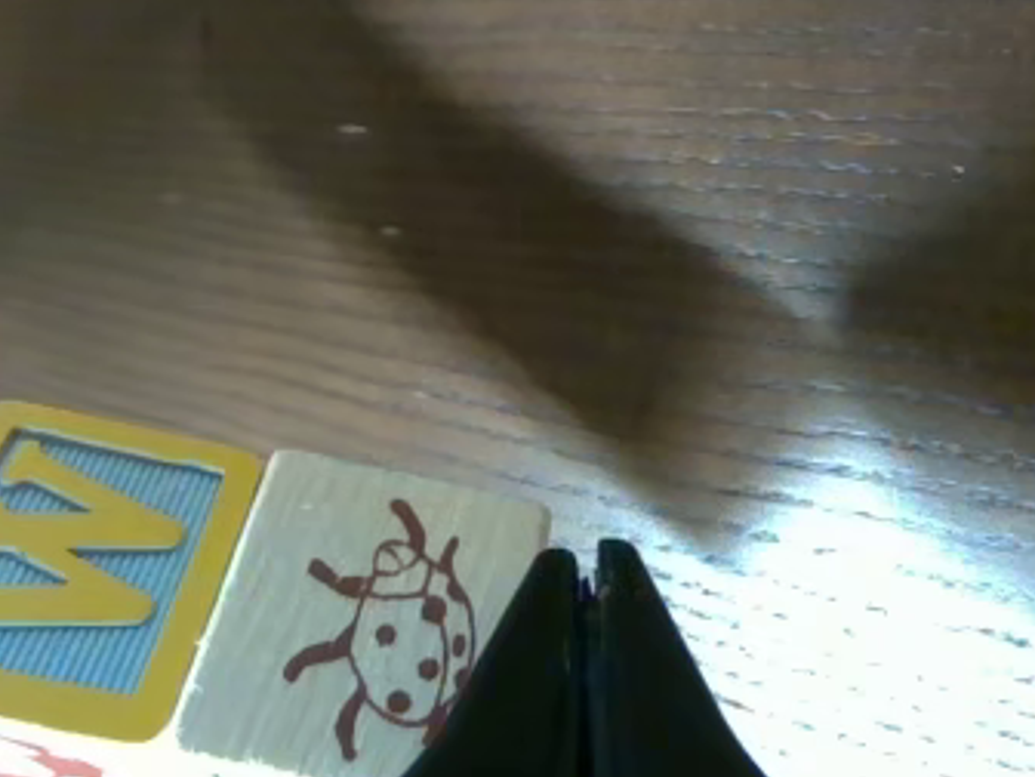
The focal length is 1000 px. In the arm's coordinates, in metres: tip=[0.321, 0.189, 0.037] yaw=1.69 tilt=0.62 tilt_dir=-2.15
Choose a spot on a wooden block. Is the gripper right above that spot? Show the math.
Wooden block: pixel (389, 556)
Where the gripper would land: (725, 509)
Gap right in the picture ≈ -0.020 m
Gap up in the picture ≈ 0.004 m
Picture right, in the arm's axes = (cos(yaw), sin(yaw)) = (cos(1.69), sin(1.69)) = (-0.119, 0.993)
Picture up, in the arm's axes = (-sin(yaw), cos(yaw)) = (-0.993, -0.119)
Move = gap right × picture right + gap up × picture up = -0.020 × (-0.119, 0.993) + 0.004 × (-0.993, -0.119) = (-0.002, -0.020) m
Goal = tip + move = (0.321, 0.189) + (-0.002, -0.020) = (0.319, 0.169) m
Length of the move = √((-0.002)² + (-0.020)²) = 0.02010 m
Lined up (within 0.02 m)? 0.02010 ≥ 0.02, so no
